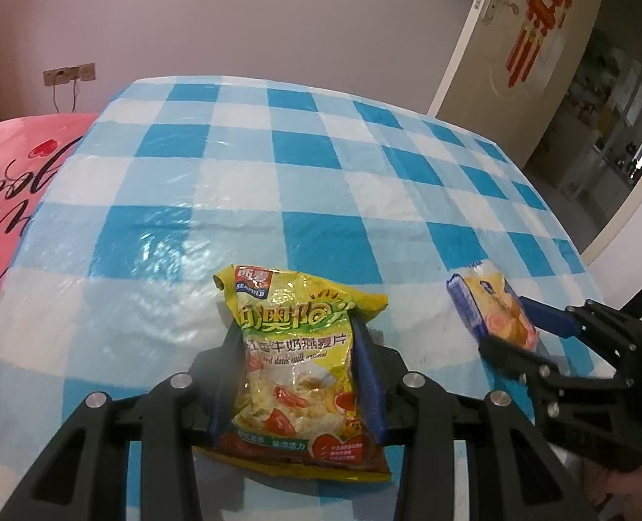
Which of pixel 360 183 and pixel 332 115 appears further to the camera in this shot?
pixel 332 115

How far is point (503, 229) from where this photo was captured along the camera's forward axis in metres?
0.267

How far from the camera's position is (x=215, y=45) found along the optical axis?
97.9 centimetres

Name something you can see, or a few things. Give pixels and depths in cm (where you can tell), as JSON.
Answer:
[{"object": "pack", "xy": [491, 311], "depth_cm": 16.7}, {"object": "blue-checked table", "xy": [254, 166], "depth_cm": 21.5}, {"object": "yellow-green oatmeal snack bag", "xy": [297, 369], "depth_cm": 10.5}, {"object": "white door", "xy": [510, 30]}]

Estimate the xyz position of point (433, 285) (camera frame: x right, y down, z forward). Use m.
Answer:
(0.076, 0.017, 0.189)

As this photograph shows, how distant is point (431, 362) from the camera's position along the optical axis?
0.501 ft

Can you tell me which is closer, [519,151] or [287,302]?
[287,302]

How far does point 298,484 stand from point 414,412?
0.068m

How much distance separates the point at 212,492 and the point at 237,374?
0.058 metres

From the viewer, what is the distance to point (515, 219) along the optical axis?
292 mm

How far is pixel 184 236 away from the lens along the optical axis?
15.9 cm

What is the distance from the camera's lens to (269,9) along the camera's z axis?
35.12 inches

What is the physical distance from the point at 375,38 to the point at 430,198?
123.7 cm

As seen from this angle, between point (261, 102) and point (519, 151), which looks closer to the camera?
point (261, 102)

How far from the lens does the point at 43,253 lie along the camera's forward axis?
0.388 feet

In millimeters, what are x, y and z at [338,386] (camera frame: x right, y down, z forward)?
(7, 46, 101)

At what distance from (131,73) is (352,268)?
1485 mm

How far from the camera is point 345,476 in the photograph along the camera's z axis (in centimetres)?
9.3
